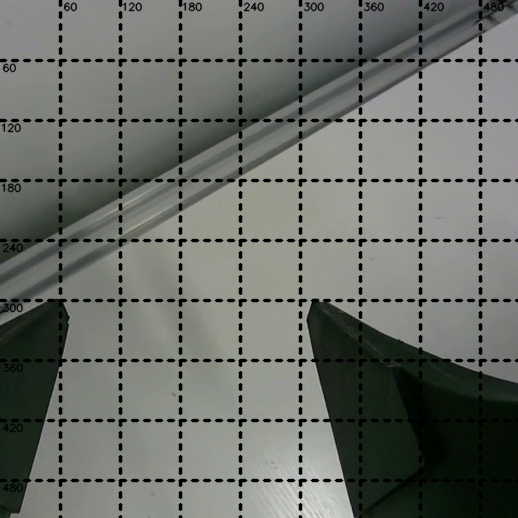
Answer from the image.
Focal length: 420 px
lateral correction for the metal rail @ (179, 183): left
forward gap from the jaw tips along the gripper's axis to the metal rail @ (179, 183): 24.0 cm
